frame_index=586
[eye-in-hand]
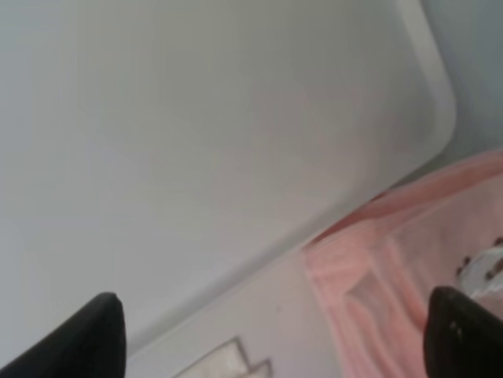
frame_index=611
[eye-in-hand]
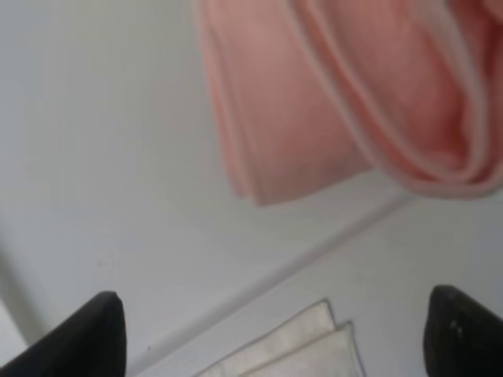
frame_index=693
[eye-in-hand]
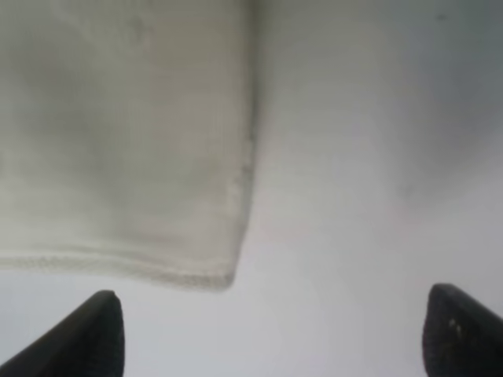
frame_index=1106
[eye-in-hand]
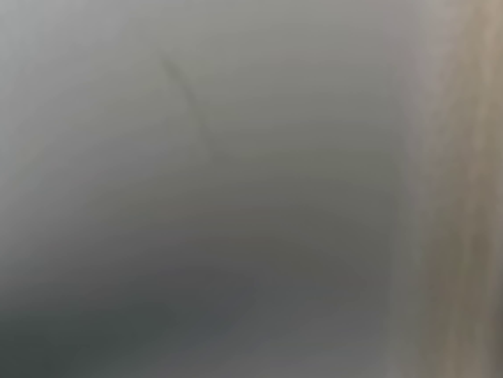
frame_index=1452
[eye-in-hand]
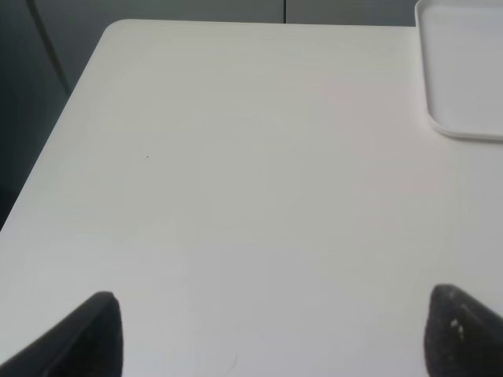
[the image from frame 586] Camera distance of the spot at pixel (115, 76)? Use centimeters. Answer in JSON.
{"estimate_cm": 24.6}
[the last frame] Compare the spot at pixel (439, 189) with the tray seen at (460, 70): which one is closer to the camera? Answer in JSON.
{"estimate": "spot at pixel (439, 189)"}
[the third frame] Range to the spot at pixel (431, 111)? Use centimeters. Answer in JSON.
{"estimate_cm": 12.9}
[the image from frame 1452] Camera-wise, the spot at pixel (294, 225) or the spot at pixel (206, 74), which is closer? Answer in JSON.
{"estimate": "spot at pixel (294, 225)"}
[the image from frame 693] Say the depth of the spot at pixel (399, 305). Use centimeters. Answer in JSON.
{"estimate_cm": 16.2}
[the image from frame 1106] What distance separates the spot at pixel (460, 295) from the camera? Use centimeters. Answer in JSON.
{"estimate_cm": 11.5}
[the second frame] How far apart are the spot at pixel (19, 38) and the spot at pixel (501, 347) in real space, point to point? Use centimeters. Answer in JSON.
{"estimate_cm": 25.4}
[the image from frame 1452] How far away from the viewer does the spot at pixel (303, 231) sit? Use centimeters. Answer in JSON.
{"estimate_cm": 38.0}
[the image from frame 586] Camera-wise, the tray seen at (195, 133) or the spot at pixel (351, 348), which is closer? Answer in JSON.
{"estimate": "tray seen at (195, 133)"}
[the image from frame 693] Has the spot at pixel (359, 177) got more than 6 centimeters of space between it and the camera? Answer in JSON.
{"estimate": true}
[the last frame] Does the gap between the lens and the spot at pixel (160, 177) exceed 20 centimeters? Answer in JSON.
{"estimate": true}
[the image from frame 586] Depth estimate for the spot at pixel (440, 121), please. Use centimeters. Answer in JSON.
{"estimate_cm": 31.8}
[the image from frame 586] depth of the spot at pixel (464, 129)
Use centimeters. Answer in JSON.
{"estimate_cm": 33.0}
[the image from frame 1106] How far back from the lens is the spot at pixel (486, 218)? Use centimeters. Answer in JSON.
{"estimate_cm": 11.0}
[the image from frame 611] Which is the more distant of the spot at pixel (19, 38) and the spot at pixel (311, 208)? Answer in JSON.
{"estimate": "spot at pixel (311, 208)"}
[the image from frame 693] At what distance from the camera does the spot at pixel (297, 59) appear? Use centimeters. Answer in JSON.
{"estimate_cm": 12.5}
